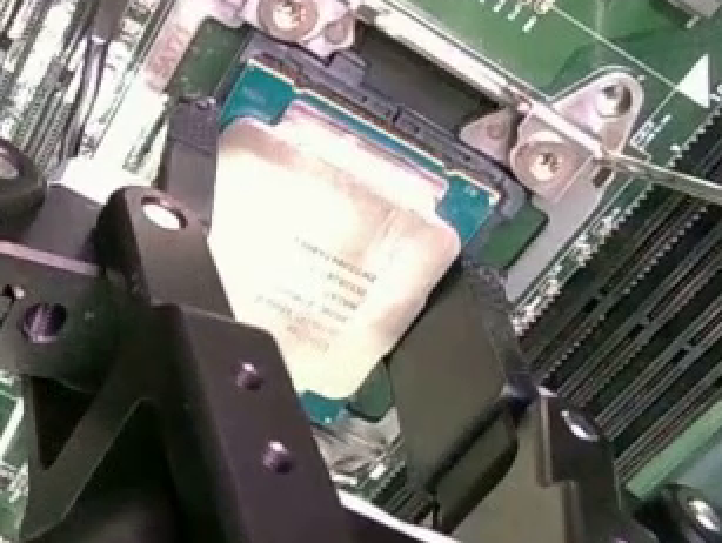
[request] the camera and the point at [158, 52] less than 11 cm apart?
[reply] no
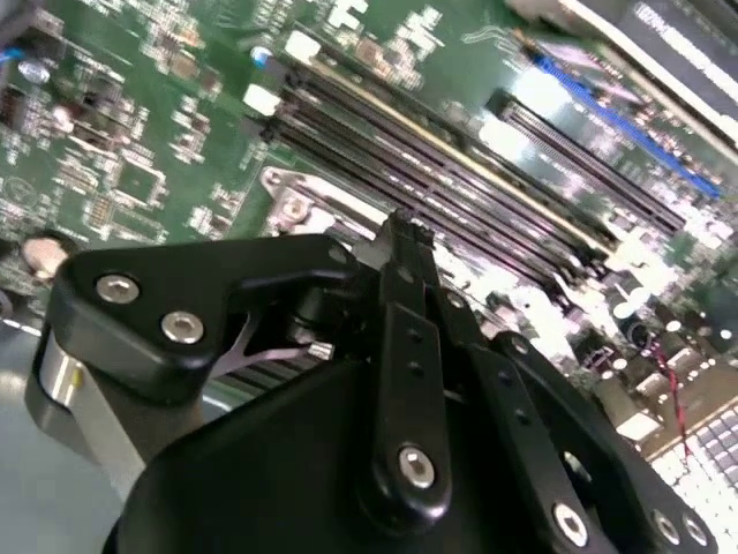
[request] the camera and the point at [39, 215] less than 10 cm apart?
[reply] no
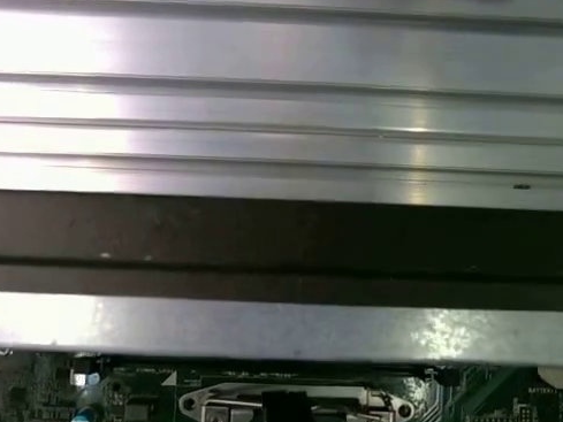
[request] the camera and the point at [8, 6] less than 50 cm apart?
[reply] yes
